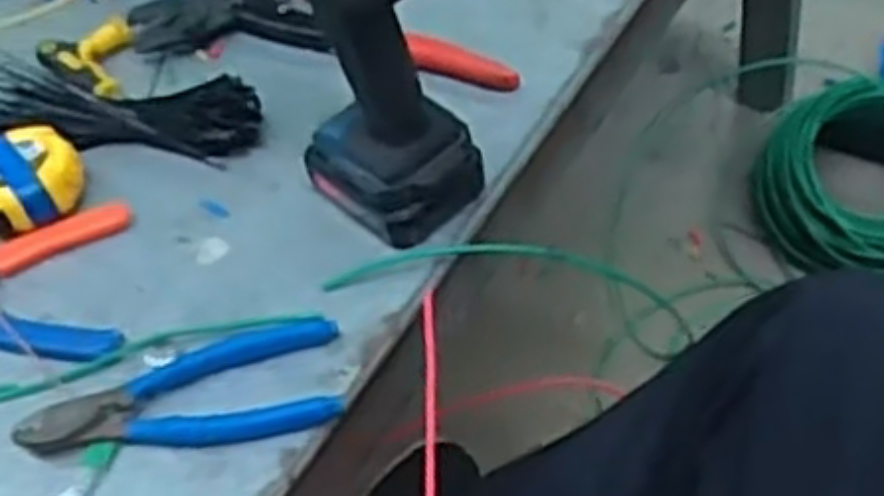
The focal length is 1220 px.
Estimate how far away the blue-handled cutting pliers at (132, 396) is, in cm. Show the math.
Opposite edges: (35, 454), (334, 395)
True size across the line of sight ≈ 15.8 cm
Size in pixels = sqrt((334 - 35)^2 + (454 - 395)^2) = 305 px
Depth = focal length * true size / size in pixels = 1220 * 15.8 / 305 = 63.2 cm
